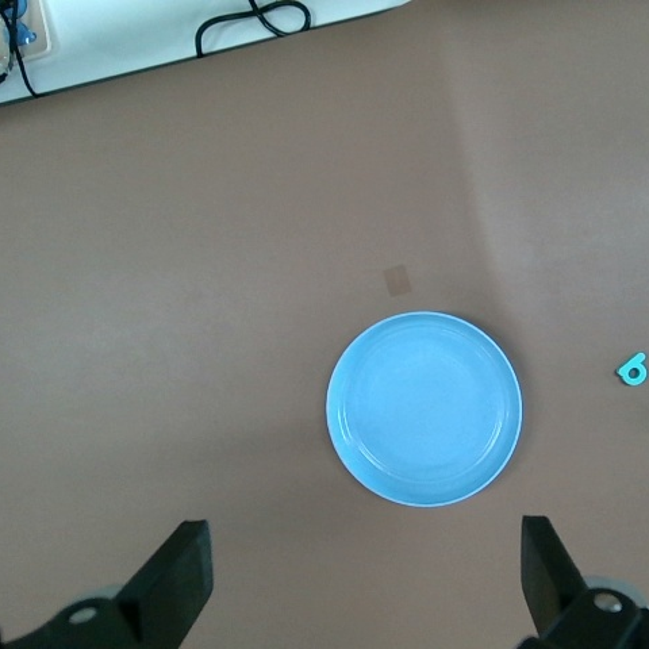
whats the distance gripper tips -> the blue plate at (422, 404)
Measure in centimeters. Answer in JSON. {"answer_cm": 38.5}
